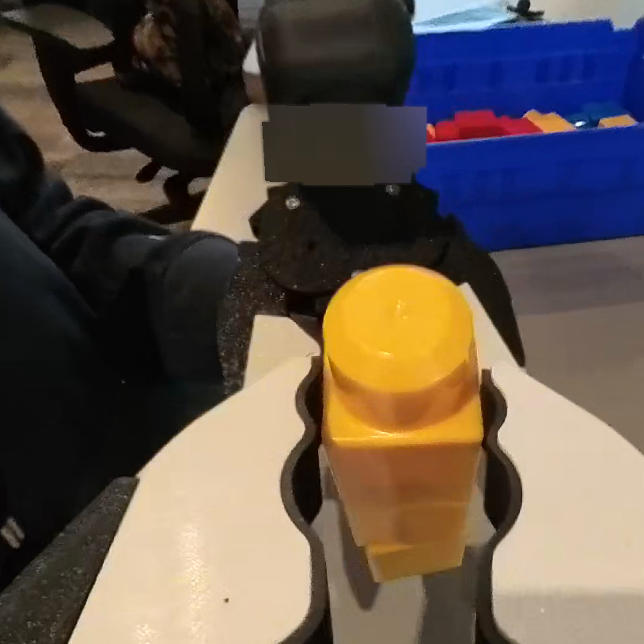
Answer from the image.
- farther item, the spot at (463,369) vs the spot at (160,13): spot at (160,13)
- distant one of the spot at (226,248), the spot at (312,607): spot at (226,248)
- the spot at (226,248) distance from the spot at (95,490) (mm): 163
